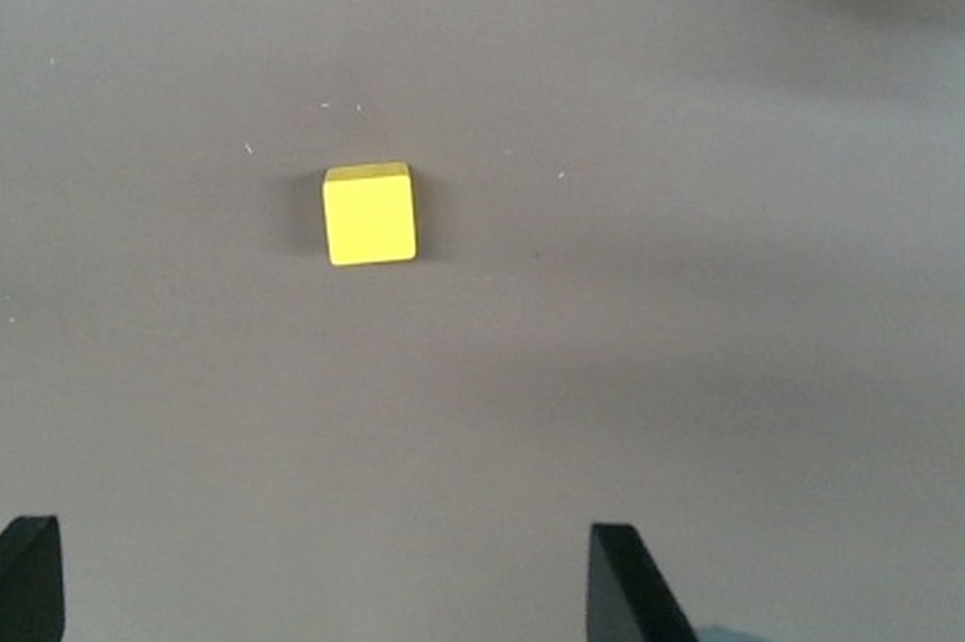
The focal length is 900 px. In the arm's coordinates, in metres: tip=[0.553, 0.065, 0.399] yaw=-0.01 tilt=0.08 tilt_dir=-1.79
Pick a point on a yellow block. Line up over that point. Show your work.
Yellow block: pixel (369, 198)
Where the gripper would land: (378, 203)
Gap right in the image ≈ -0.005 m
Gap up in the image ≈ 0.003 m
Image right, in the arm's axes = (cos(yaw), sin(yaw)) = (cos(-0.01), sin(-0.01)) = (1.000, -0.010)
Image up, in the arm's axes = (-sin(yaw), cos(yaw)) = (0.010, 1.000)
Move = gap right * image right + gap up * image up = -0.005 * (1.000, -0.010) + 0.003 * (0.010, 1.000) = (-0.005, 0.003) m
Goal = tip + move = (0.553, 0.065) + (-0.005, 0.003) = (0.548, 0.068) m
Length of the move = sqrt((-0.005)^2 + 0.003^2) = 0.006 m
Lined up already (within 0.02 m)? 0.006 < 0.02, so yes
